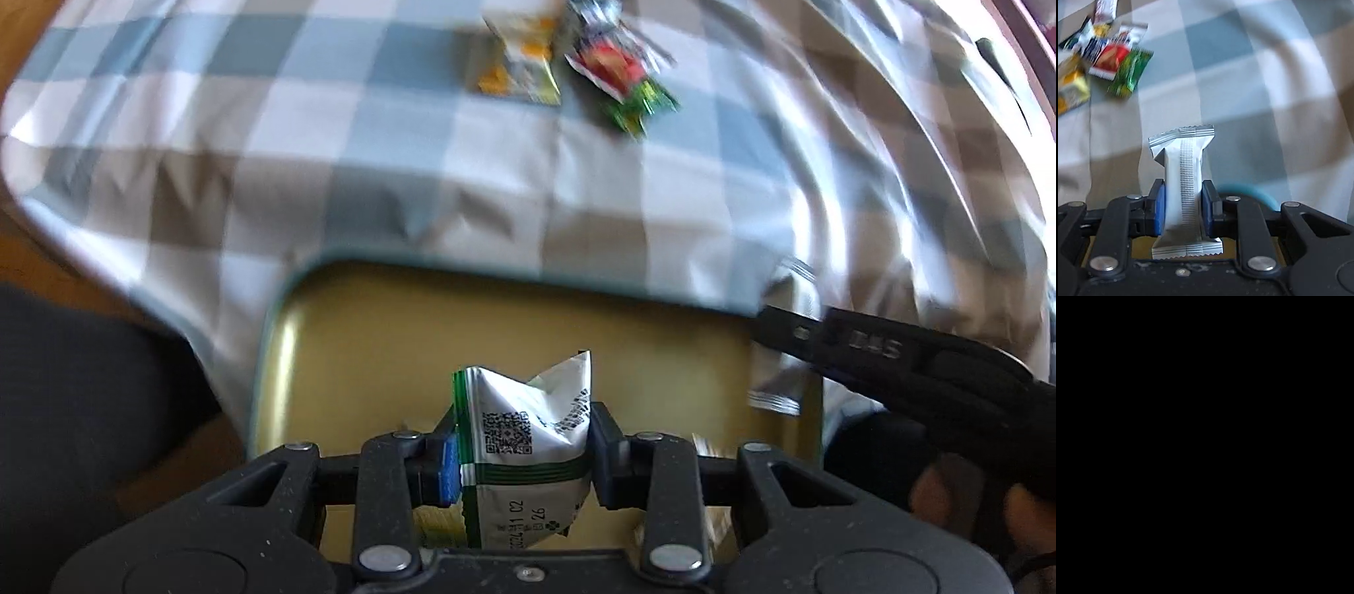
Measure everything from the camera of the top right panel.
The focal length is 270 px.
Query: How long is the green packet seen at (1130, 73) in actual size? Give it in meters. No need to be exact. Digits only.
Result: 0.06
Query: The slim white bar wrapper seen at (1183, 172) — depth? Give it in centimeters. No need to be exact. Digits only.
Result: 13
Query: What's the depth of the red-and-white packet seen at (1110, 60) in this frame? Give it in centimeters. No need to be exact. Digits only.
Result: 30
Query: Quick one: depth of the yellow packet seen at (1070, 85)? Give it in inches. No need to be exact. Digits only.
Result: 12
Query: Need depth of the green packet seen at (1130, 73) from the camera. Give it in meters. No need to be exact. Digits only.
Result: 0.28
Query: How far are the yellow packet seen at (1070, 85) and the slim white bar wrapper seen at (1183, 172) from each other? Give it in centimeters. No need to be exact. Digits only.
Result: 23
